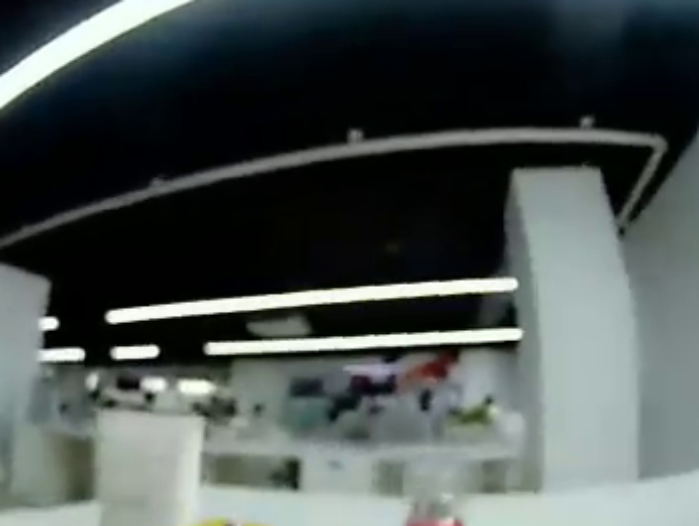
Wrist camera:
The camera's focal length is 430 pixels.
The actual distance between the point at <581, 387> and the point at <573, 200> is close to 4.1 ft.
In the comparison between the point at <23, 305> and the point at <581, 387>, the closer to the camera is the point at <581, 387>.
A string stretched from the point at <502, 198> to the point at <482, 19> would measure 5.5 ft.
